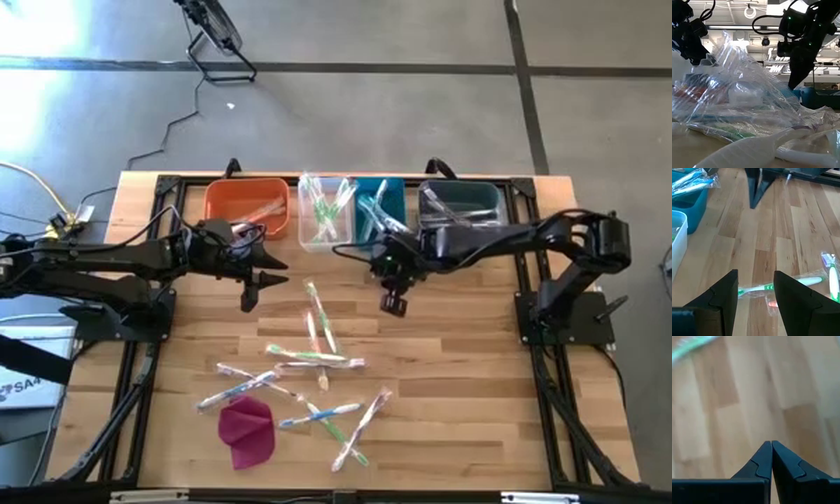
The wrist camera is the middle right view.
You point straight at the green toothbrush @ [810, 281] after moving 11.0 centimeters right and 8.4 centimeters down.
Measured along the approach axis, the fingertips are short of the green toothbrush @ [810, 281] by 14.2 centimeters.
